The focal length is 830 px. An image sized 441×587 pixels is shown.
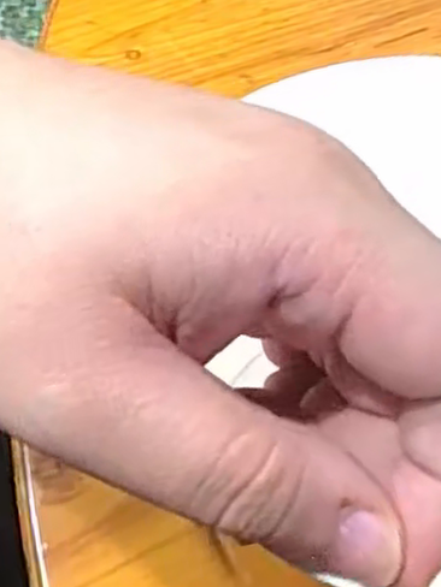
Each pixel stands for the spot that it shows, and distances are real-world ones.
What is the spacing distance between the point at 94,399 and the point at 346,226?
0.050m

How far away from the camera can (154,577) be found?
0.320 meters

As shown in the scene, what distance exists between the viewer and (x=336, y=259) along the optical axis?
135 millimetres

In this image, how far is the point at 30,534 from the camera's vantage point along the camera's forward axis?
1.057 feet

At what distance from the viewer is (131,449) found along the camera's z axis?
14.1 cm

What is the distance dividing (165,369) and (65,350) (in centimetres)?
1.7

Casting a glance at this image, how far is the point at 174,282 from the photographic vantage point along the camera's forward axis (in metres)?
0.136

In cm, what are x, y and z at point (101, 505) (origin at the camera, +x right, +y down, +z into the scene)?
(-4.6, 7.9, 32.8)

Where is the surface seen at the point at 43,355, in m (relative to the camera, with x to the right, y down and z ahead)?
(-0.029, 0.010, 0.139)

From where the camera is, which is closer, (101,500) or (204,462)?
(204,462)

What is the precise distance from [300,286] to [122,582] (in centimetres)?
21.5

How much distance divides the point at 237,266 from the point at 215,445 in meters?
0.032

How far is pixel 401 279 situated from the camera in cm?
13.7

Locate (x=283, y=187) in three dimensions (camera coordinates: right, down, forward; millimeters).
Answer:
(10, -17, 135)

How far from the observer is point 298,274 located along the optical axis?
13.6 cm

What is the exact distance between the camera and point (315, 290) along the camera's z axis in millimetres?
137

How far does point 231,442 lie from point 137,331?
25mm

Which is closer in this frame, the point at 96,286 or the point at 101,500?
the point at 96,286

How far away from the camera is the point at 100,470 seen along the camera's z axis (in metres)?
0.145

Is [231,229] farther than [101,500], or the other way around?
[101,500]
